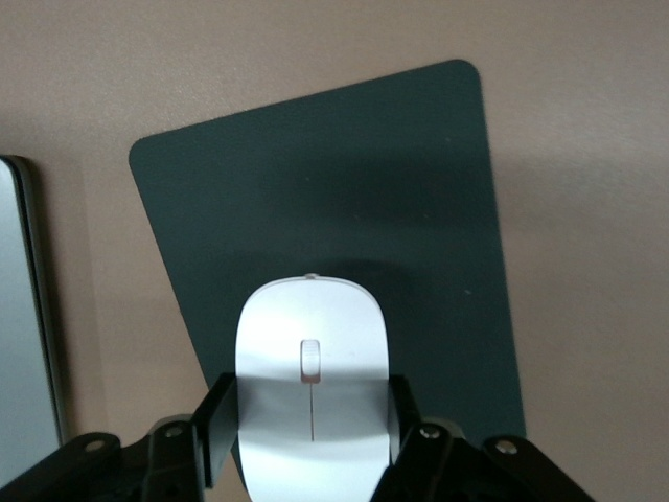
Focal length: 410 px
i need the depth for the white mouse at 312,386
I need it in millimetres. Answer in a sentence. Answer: It's roughly 144 millimetres from the lens.
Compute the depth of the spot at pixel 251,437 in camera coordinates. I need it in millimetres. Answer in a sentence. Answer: The camera is 150 millimetres from the spot at pixel 251,437.
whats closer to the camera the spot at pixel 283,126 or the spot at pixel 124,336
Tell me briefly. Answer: Should be the spot at pixel 283,126.
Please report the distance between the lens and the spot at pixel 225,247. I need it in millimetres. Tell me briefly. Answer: Approximately 197 millimetres.
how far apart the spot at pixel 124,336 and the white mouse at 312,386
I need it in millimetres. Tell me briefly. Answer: About 122 millimetres apart.
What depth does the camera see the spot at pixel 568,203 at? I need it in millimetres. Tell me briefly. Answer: About 192 millimetres.
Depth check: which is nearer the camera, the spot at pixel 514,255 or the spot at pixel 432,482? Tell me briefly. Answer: Looks like the spot at pixel 432,482.
